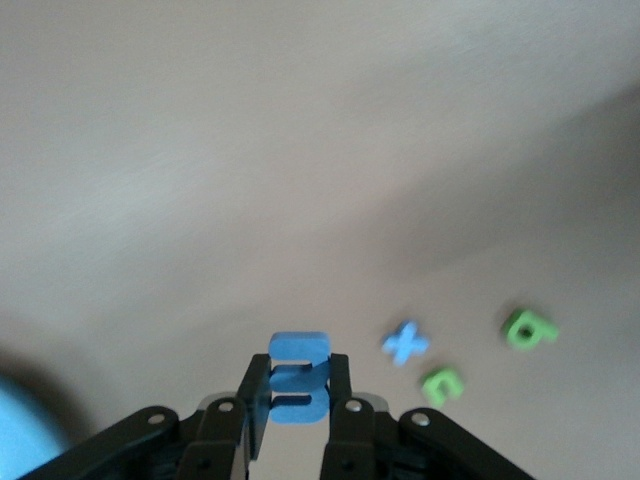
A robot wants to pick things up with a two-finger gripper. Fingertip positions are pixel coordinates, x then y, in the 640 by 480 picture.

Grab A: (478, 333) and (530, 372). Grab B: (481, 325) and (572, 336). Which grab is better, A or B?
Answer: B

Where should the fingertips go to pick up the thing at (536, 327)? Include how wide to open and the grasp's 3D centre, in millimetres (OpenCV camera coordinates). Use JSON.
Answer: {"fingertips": [[507, 356], [548, 304]], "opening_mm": 46, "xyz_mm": [142, 60, 268]}

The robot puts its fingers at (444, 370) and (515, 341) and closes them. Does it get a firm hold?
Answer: No

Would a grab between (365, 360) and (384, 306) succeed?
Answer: No

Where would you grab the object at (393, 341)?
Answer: [[395, 366], [414, 313]]

